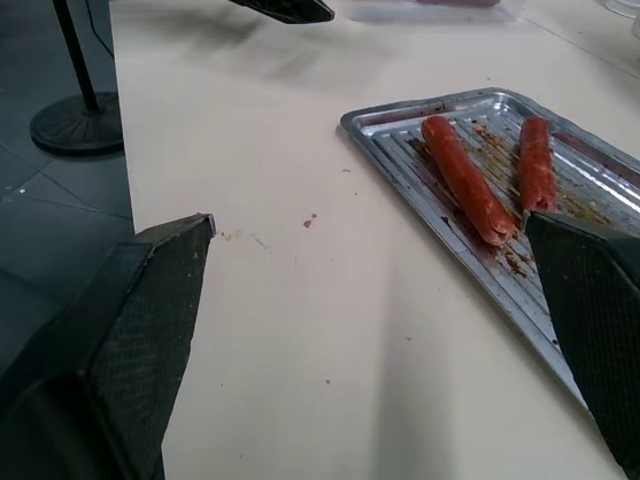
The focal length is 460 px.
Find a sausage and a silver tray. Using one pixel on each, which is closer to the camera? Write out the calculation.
Sausage: at (486, 213), depth ≈ 20.2 cm
Silver tray: at (606, 187), depth ≈ 24.6 cm
Compare the depths: 20.2 < 24.6
Closer to the camera: sausage
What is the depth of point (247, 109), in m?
0.28
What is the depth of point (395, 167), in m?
0.24
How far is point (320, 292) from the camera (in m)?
0.18
